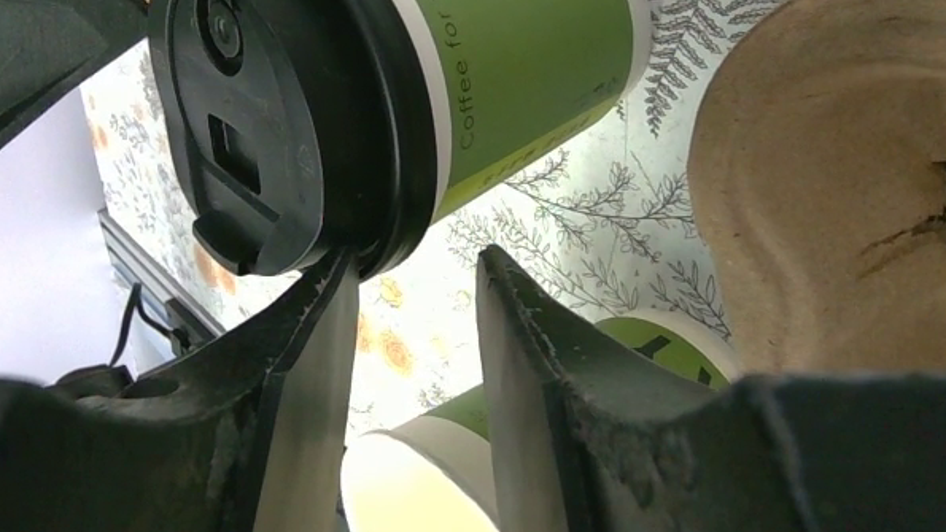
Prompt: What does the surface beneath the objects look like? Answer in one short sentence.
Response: It is a pale surface printed with leafy plants and patches of orange.

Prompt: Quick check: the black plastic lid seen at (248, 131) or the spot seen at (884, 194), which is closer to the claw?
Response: the black plastic lid

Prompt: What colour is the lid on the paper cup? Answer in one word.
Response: Black

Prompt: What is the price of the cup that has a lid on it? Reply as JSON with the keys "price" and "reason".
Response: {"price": null, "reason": "The photo doesn't show what the cup cost."}

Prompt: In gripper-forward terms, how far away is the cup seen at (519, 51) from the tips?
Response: about 1.3 inches

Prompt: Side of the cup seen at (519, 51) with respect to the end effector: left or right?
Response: right

